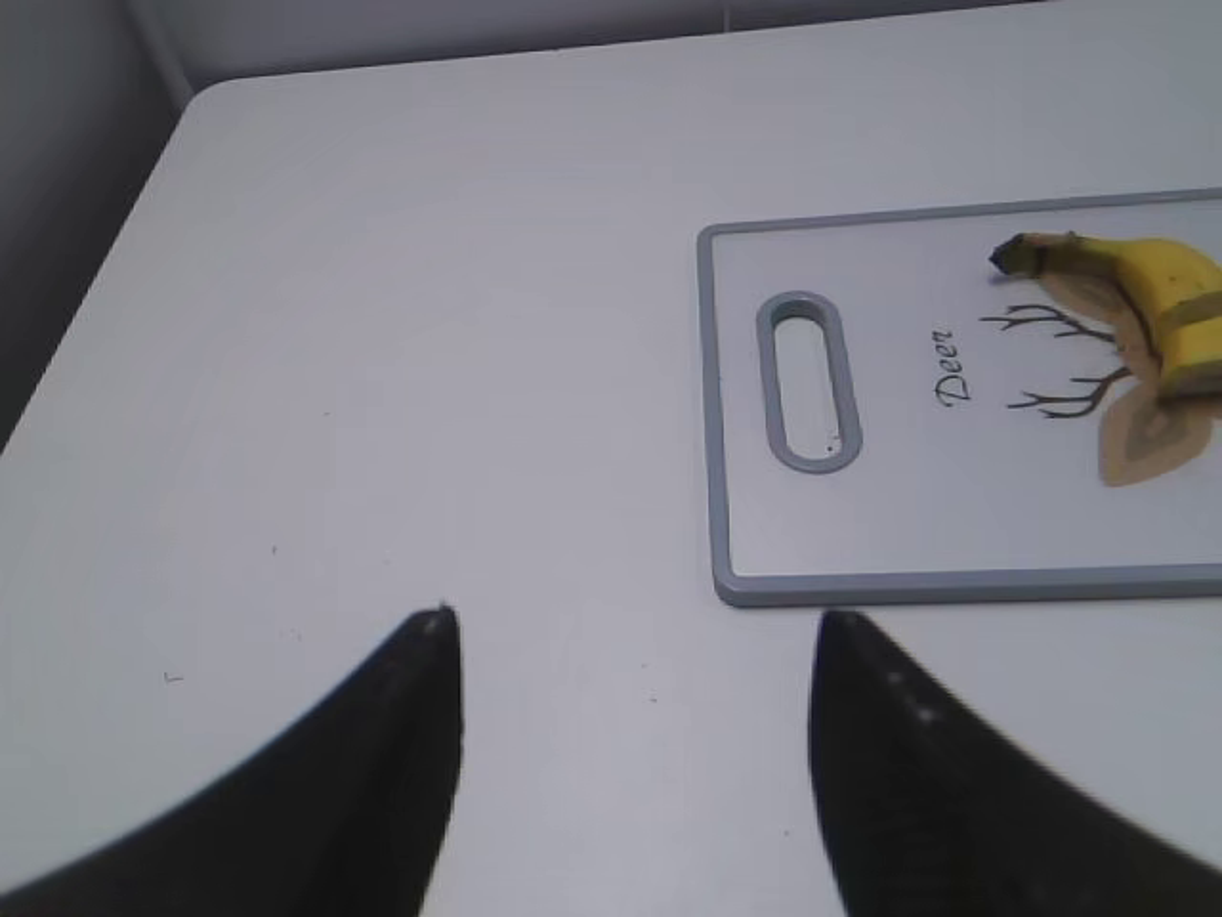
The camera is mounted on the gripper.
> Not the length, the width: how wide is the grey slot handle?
approximately 4 centimetres
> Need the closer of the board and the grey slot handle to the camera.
the board
